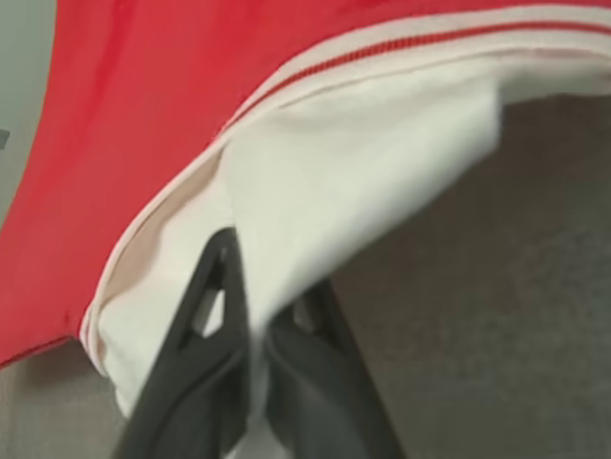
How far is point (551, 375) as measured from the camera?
14.6cm

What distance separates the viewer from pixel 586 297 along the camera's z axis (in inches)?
5.60

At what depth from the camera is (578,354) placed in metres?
0.142

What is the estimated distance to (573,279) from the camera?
0.475 ft

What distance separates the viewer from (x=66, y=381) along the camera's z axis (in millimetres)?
363

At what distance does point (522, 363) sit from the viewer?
15.2 cm

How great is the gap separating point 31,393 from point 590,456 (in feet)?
1.170

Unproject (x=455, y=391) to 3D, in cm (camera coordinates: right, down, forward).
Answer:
(3.4, 3.7, 16.5)

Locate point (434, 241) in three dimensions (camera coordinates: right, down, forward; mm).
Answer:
(32, 3, 174)

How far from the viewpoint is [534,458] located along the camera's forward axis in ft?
0.483

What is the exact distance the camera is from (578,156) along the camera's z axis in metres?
0.146

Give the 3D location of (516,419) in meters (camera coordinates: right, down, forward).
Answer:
(0.044, 0.040, 0.152)

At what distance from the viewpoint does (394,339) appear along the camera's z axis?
0.182m
